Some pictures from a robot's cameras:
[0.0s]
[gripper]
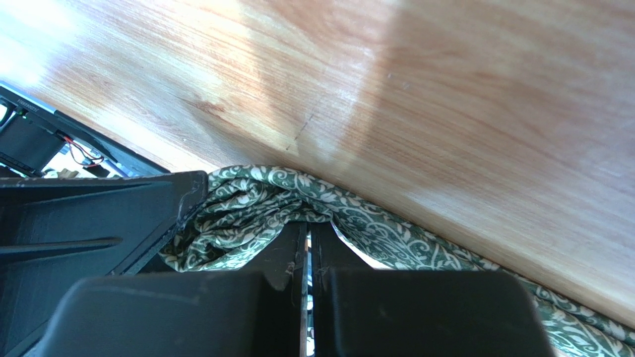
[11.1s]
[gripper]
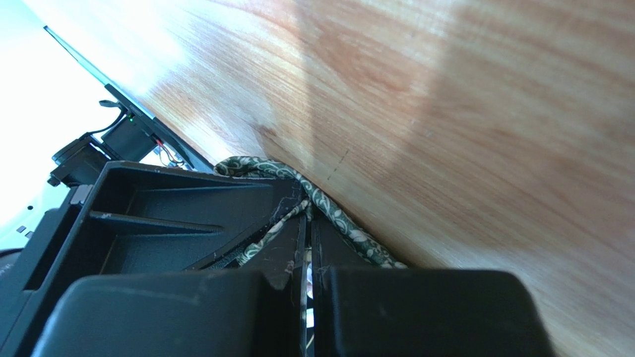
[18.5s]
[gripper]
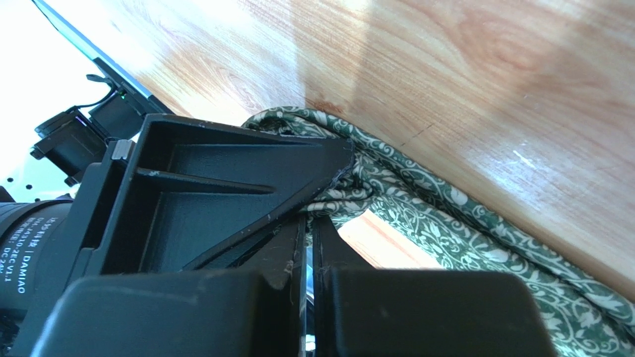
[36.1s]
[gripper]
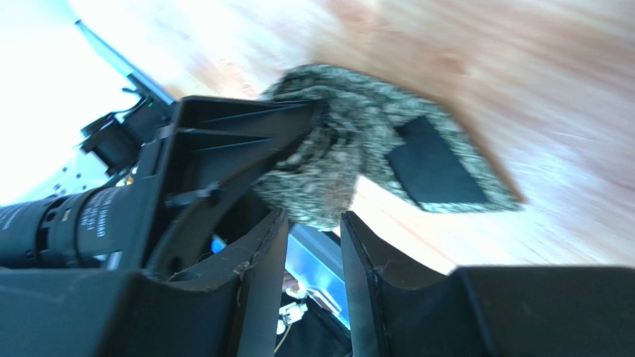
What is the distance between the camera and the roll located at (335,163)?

170 mm.

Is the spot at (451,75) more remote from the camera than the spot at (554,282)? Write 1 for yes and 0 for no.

1

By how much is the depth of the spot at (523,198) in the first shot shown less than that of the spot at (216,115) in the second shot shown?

95 mm.

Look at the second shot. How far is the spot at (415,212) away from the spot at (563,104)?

52 mm.

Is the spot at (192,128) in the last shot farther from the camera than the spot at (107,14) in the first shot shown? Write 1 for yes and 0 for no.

1

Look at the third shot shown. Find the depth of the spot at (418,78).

89 mm.

